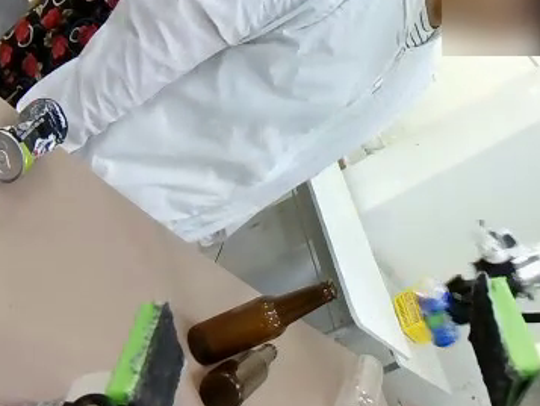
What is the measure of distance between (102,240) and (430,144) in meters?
2.176

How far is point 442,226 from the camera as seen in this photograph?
2.837 meters

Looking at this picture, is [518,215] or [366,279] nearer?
[366,279]

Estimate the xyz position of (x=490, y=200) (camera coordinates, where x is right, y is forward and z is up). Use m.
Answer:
(1.164, 2.742, -0.001)

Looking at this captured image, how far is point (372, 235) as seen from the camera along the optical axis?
2.770m

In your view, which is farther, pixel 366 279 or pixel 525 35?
pixel 366 279

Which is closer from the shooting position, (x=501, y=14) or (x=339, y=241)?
(x=501, y=14)

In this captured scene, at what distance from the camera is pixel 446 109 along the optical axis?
2.529 metres

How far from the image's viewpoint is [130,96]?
652 mm

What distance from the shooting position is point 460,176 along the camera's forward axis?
8.346 ft

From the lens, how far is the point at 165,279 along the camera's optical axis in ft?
2.233

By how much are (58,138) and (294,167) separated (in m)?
0.399

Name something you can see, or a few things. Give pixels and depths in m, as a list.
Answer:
- black can [20,143]: 0.450 m

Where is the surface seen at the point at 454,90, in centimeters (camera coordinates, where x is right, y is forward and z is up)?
(89.3, 251.2, 53.8)

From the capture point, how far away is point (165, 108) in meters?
0.704

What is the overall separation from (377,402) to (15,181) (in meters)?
0.919

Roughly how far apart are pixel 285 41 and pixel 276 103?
0.086 metres

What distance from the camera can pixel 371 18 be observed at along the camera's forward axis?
68.7 centimetres
